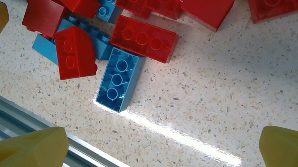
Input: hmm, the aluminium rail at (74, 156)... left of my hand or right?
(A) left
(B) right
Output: (A)
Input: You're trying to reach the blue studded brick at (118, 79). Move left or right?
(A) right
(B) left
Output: (B)
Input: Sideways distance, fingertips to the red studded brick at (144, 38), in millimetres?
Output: 17 mm left
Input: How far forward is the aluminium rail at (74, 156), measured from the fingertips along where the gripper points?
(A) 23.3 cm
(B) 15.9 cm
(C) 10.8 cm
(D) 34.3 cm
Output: (C)
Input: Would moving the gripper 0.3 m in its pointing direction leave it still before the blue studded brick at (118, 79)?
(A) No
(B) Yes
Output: (A)
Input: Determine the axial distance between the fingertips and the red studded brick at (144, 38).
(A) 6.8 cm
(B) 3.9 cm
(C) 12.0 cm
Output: (C)
